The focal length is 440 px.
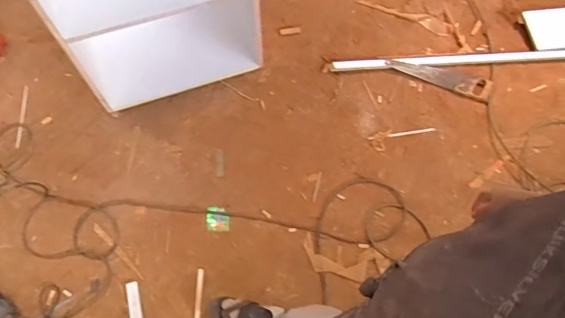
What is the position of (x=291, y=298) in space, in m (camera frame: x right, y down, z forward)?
(0.028, 0.419, 1.307)

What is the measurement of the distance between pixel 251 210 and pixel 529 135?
1009mm

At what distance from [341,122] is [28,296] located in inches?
44.22

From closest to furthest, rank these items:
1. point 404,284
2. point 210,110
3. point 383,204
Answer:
point 404,284 → point 383,204 → point 210,110

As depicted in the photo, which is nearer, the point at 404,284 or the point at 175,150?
the point at 404,284

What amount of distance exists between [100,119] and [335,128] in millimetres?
822

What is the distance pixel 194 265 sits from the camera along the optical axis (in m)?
1.338

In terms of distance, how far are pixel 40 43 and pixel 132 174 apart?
721 millimetres

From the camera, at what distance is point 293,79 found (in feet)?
5.249

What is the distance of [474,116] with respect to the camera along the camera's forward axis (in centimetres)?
157.3

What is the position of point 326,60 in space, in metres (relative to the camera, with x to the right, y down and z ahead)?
(0.167, -0.368, 1.633)

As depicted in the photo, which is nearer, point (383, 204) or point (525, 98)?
point (383, 204)

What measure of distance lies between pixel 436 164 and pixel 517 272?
4.216ft

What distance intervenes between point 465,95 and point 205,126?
950 millimetres

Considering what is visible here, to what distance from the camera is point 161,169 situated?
1451 mm

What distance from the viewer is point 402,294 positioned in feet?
1.187

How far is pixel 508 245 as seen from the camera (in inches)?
11.10

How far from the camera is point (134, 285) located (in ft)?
4.265

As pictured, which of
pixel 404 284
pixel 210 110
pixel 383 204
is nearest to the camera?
pixel 404 284

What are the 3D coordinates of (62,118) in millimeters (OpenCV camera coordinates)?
(-770, -142, 1523)

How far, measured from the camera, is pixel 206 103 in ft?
5.096

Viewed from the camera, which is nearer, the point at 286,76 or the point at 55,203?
the point at 55,203

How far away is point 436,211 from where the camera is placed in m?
1.390
